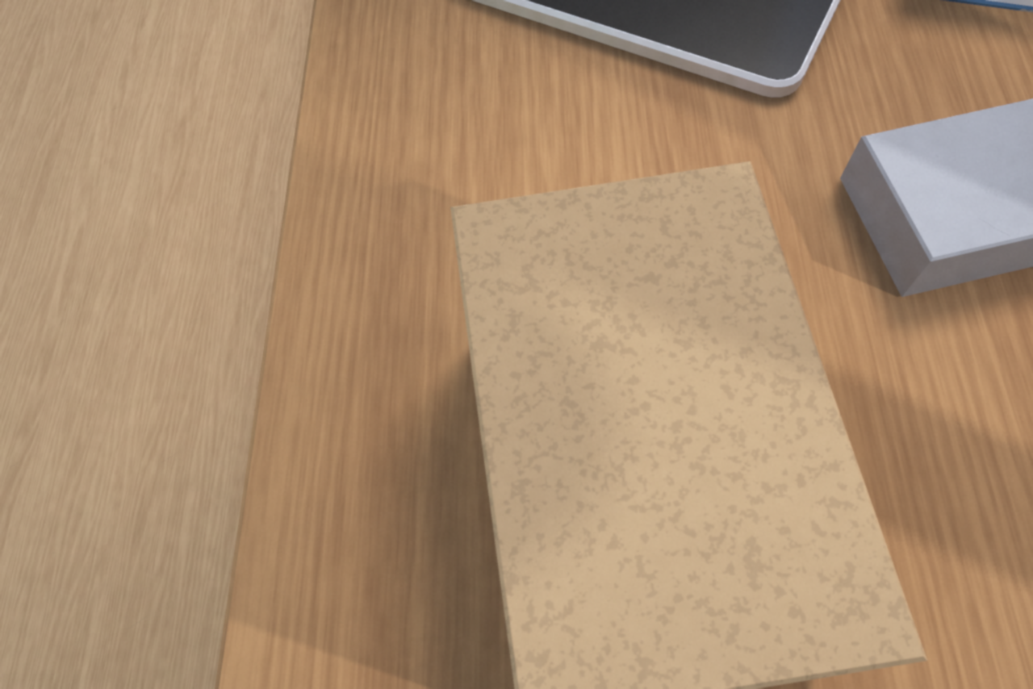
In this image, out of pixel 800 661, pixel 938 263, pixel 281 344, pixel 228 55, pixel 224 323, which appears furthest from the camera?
pixel 228 55

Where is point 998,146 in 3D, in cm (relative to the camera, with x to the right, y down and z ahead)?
(14.8, -6.1, 23.6)

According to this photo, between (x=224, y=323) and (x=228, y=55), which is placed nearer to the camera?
(x=224, y=323)

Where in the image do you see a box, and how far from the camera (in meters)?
[667, 445], 0.152 meters

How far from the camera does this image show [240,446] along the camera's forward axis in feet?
2.949

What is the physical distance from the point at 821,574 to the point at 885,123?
0.627 feet

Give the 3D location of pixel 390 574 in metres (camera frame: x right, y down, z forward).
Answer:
(-0.035, 0.063, 0.212)

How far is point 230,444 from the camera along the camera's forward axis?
0.901 metres

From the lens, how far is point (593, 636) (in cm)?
13.8

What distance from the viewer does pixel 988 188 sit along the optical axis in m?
0.229

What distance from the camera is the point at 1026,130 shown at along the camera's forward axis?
23.8 cm

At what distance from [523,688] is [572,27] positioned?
0.789 ft

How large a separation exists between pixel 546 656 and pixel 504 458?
37 mm

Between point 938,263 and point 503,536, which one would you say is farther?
point 938,263

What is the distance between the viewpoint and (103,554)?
852 millimetres

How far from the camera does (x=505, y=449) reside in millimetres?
154

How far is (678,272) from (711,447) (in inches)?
1.59

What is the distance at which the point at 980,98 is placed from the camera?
10.72 inches
